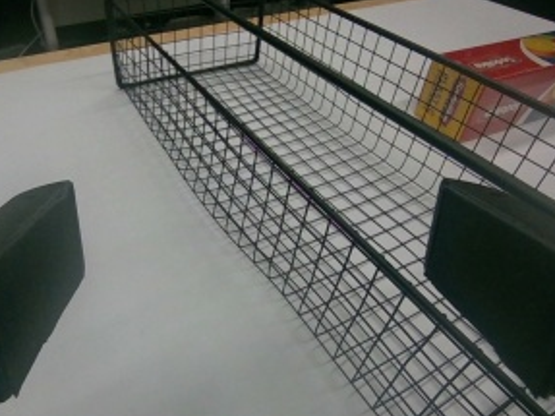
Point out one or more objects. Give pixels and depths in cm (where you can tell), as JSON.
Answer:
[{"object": "long black wire basket", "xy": [358, 173]}, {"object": "box", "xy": [534, 72], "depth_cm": 34.9}]

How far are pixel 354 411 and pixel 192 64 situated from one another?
34.4 centimetres

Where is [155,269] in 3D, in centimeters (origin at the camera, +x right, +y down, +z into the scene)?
(-6.6, 3.3, 22.1)

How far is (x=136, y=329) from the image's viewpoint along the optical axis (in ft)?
0.632

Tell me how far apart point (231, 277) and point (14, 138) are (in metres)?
0.204

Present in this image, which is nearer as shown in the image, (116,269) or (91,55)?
(116,269)

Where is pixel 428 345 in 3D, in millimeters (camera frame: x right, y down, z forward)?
(71, 66, 209)

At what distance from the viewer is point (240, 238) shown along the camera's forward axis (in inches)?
9.71

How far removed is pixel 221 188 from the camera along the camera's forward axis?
27.8 cm

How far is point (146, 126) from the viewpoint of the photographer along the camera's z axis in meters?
0.323

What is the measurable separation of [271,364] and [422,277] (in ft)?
0.335

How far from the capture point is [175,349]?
0.619ft

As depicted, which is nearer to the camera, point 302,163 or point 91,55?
point 302,163

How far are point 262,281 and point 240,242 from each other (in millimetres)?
30

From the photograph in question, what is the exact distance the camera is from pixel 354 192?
291mm

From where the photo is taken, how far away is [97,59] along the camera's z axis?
40.6 cm

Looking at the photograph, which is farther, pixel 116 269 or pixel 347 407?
pixel 116 269

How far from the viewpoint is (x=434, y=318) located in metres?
0.131
